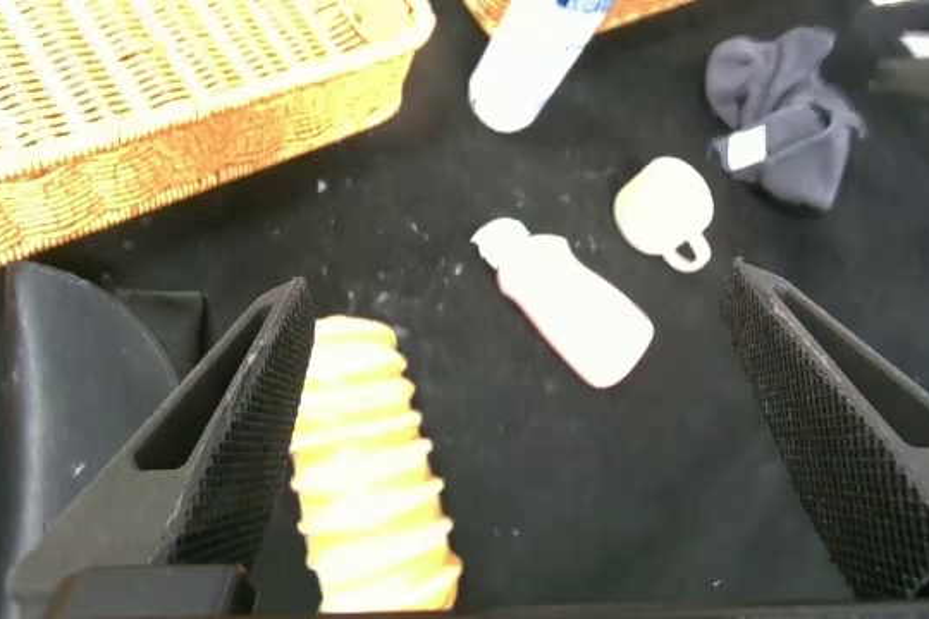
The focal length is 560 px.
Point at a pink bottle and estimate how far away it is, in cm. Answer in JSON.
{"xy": [573, 317], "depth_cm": 31.6}
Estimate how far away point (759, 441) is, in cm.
36.7
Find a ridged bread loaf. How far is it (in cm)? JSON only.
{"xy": [370, 465], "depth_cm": 23.8}
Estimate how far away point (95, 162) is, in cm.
22.5
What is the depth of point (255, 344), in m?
0.097
